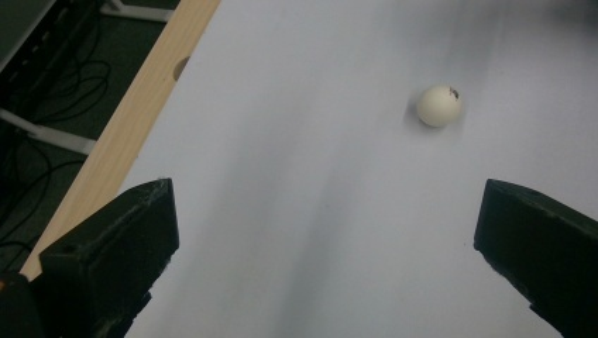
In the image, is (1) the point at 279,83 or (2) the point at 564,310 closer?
(2) the point at 564,310

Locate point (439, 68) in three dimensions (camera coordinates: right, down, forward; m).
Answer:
(0.157, -0.113, 0.340)

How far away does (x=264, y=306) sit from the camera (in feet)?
0.95

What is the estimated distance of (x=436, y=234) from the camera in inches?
10.98

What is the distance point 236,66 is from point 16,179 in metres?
1.55

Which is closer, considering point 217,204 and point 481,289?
point 481,289

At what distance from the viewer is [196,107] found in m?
0.40

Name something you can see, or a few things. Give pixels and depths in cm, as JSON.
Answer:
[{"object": "ball", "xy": [439, 106], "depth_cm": 28.6}]

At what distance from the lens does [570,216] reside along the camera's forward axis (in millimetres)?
62

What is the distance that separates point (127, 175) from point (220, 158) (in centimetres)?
12.6

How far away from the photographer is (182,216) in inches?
13.48

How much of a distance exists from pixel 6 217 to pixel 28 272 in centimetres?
130.1

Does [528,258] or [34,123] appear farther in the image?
[34,123]

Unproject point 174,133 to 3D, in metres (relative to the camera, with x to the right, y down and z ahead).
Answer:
(-0.158, -0.046, 0.388)

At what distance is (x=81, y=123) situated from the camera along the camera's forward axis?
1.43 m

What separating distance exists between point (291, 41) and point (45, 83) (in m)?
1.79

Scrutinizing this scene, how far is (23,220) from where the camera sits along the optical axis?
1284 millimetres

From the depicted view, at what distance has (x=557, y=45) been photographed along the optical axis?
0.32 meters
